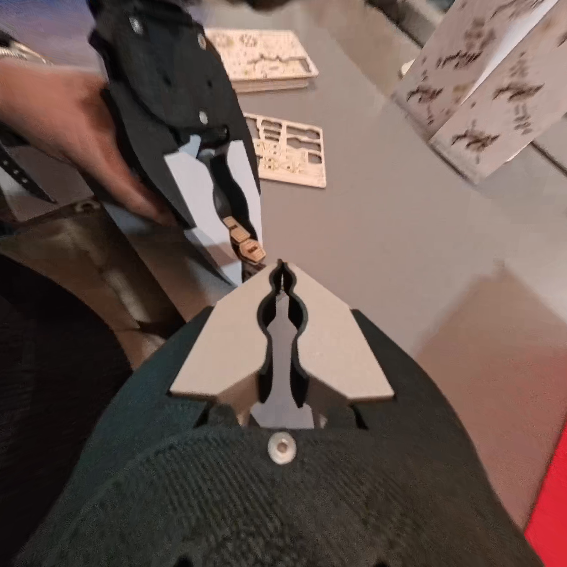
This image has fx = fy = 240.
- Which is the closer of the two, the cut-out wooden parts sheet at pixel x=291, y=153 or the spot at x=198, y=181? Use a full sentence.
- Of the cut-out wooden parts sheet at pixel x=291, y=153 and the spot at x=198, y=181, the camera is closer to the spot at x=198, y=181.
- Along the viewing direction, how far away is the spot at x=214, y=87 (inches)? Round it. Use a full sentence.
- In camera coordinates, the spot at x=214, y=87 has a depth of 6 inches.
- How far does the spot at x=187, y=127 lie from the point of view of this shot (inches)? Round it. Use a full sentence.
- The spot at x=187, y=127 sits 5 inches from the camera.
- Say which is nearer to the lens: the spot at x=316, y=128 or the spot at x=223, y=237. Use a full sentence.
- Of the spot at x=316, y=128 and the spot at x=223, y=237, the shallower in depth is the spot at x=223, y=237.
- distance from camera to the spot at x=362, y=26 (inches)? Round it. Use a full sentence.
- The spot at x=362, y=26 lies at roughly 16 inches from the camera.
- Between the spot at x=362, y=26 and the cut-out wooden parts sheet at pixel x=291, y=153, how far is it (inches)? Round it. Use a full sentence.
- The distance from the cut-out wooden parts sheet at pixel x=291, y=153 to the spot at x=362, y=26 is 14 inches.
